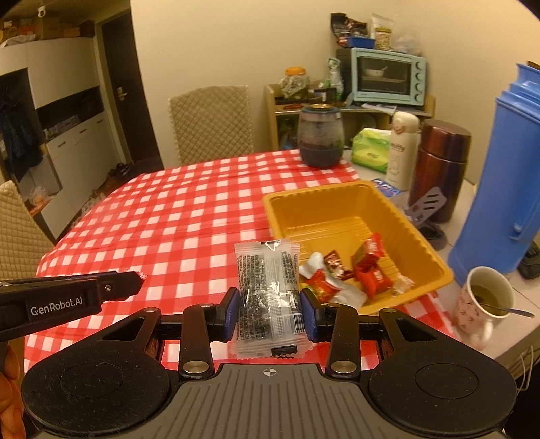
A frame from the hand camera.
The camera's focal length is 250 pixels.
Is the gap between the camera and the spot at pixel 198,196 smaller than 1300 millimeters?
yes
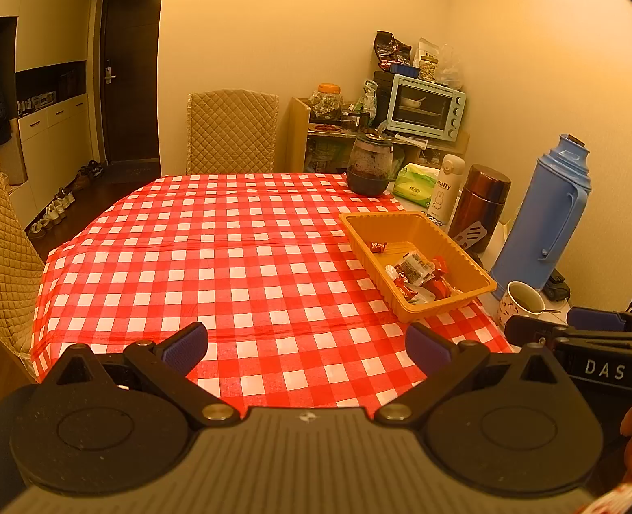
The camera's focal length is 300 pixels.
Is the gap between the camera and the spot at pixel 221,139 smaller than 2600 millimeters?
yes
